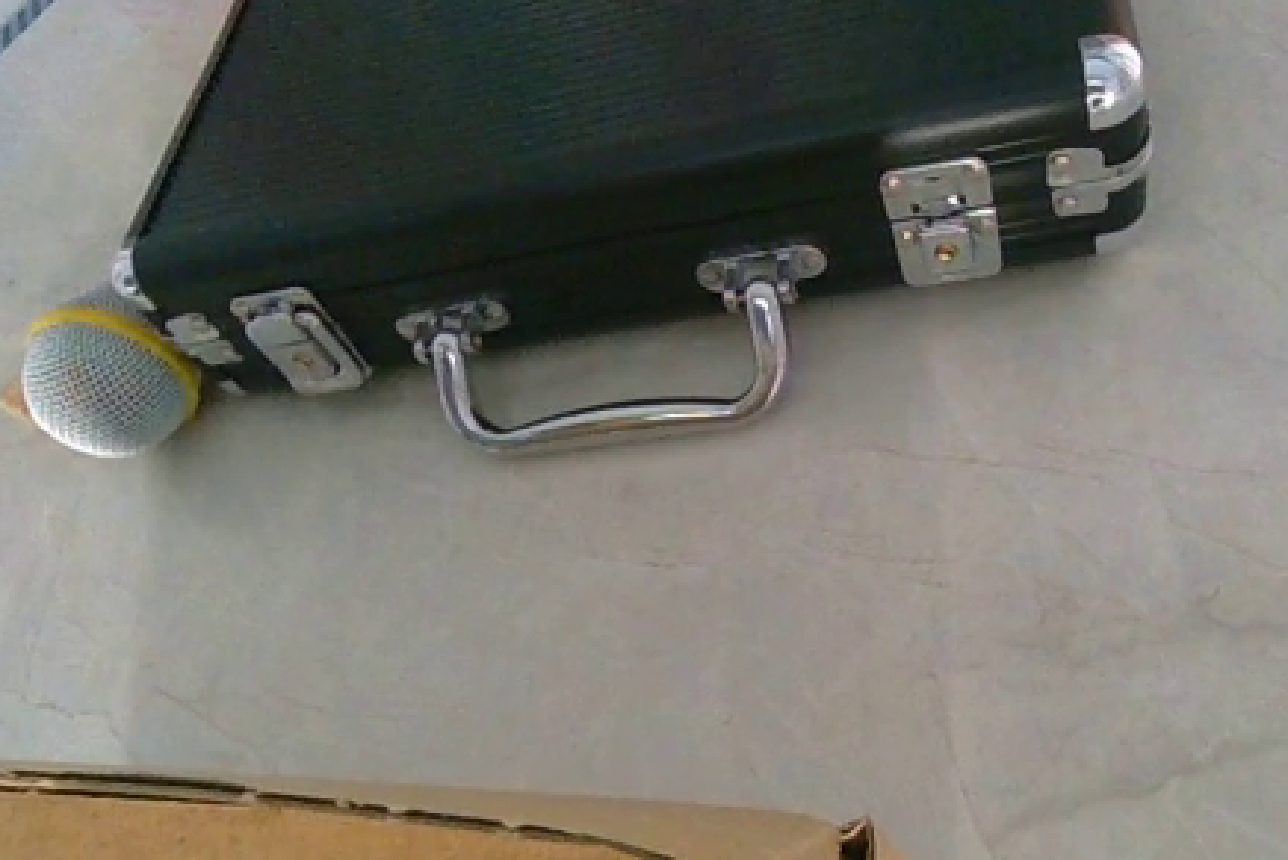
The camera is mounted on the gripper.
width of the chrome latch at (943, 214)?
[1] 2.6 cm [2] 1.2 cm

[1] 2.6 cm

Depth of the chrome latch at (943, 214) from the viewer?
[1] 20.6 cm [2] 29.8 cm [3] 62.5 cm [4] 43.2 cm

[2] 29.8 cm

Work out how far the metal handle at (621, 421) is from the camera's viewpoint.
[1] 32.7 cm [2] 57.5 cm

[1] 32.7 cm

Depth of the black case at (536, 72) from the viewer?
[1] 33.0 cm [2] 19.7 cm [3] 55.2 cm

[1] 33.0 cm

